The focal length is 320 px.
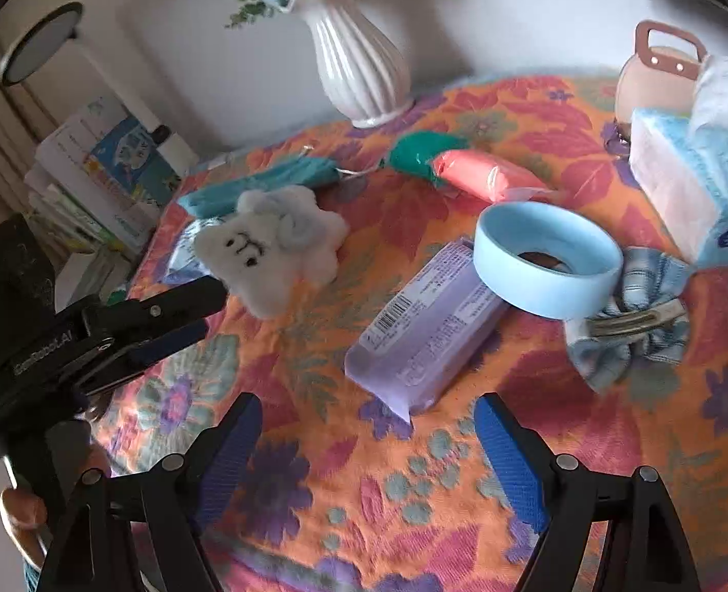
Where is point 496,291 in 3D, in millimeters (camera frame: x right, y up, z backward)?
(52, 2, -116)

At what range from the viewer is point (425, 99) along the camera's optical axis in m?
0.309

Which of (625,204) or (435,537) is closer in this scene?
(435,537)

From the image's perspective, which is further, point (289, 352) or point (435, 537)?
point (289, 352)

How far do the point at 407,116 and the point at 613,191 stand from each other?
0.227 m

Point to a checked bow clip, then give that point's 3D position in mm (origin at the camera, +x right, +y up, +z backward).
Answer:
[633,328], at (109, -12, -93)

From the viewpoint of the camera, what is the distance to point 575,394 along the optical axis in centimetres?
10.1

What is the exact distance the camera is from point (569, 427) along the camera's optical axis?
0.095 m

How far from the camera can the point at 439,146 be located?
19.6 cm

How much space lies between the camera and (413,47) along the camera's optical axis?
0.321 metres

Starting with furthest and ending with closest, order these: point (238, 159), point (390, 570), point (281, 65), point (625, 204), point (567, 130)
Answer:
point (238, 159), point (281, 65), point (567, 130), point (625, 204), point (390, 570)

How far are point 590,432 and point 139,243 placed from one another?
0.641 meters

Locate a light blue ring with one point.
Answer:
(515, 298)

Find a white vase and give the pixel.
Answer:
(356, 61)

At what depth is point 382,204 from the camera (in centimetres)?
22.0

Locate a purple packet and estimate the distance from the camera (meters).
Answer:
(428, 339), 0.127 meters

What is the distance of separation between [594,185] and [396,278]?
0.144 m

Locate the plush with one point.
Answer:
[269,246]

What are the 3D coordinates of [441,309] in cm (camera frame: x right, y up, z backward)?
(3.3, -0.6, -13.3)

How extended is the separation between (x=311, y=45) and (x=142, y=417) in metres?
0.478

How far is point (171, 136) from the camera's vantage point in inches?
16.96

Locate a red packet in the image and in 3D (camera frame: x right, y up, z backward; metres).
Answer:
(485,179), at (0.066, 0.064, -0.156)

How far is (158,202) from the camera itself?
19.23 inches
